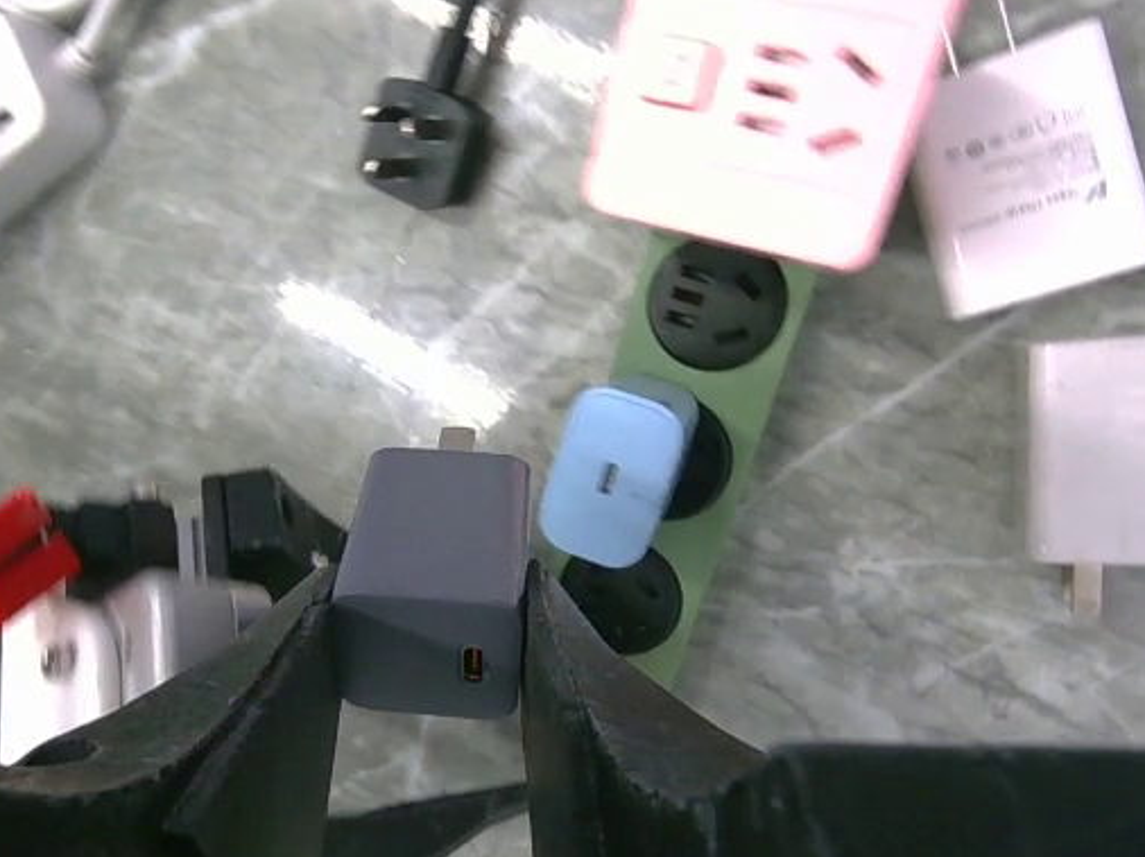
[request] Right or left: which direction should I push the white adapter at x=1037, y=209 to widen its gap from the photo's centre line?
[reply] right
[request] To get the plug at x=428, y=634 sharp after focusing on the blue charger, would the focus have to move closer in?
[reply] yes
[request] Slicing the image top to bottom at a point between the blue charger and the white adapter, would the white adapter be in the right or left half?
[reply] right
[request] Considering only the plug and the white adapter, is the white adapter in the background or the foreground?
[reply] the background
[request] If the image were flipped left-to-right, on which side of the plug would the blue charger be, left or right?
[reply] left
